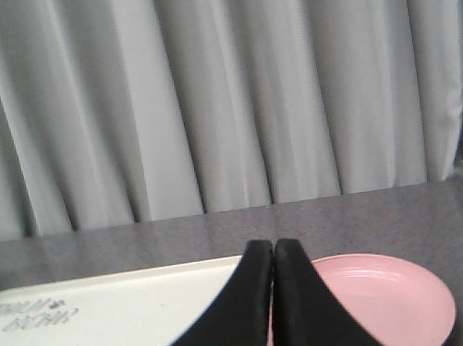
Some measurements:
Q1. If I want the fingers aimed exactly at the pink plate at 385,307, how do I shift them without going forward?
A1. Right: 4.7 inches and down: 9.8 inches.

